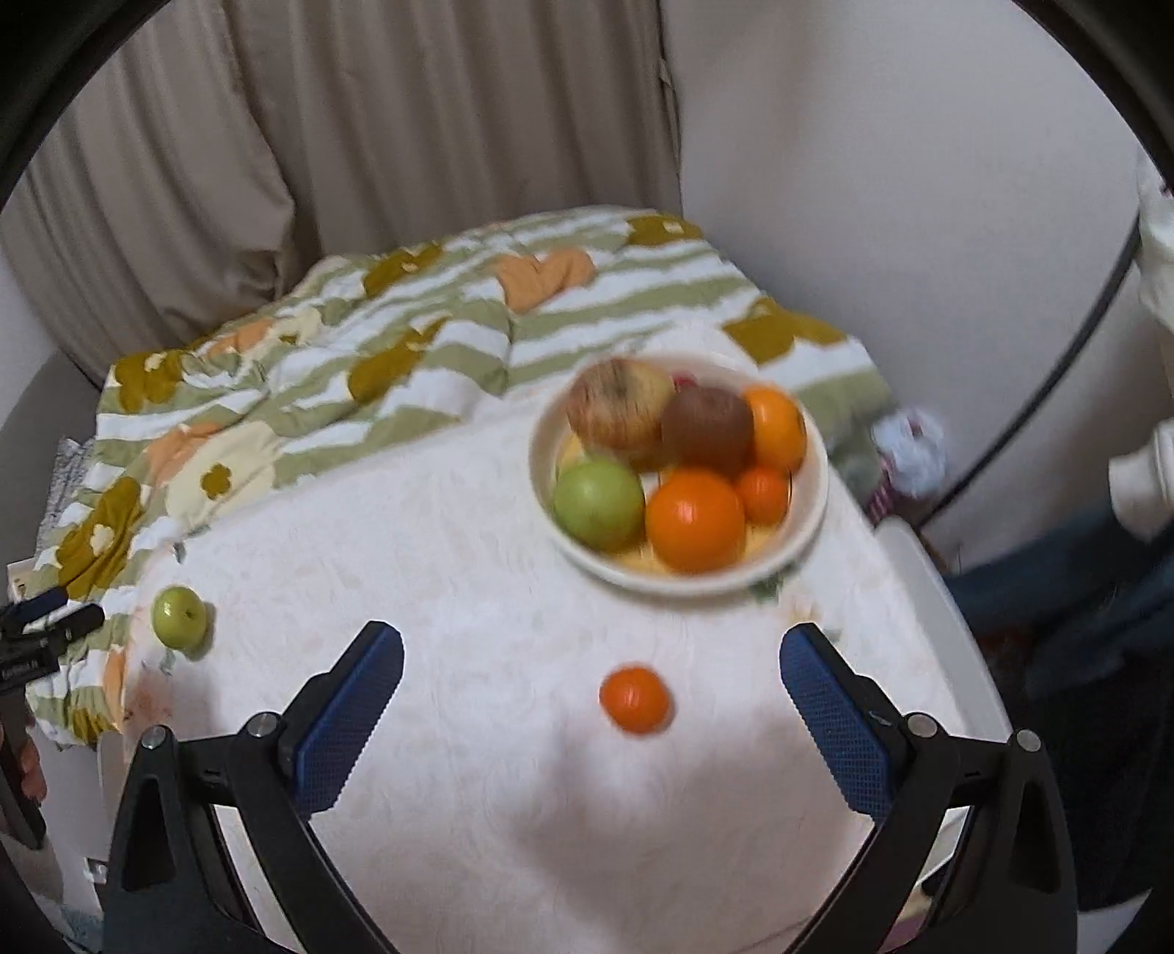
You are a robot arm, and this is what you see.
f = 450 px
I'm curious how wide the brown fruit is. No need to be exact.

That'd be about 5 cm.

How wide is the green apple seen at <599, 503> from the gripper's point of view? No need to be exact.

5 cm or so.

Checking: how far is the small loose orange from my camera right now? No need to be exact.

Somewhere near 20 cm.

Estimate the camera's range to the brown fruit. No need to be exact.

The camera is 24 cm from the brown fruit.

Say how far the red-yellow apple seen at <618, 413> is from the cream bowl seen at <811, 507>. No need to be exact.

Best guess: 13 cm.

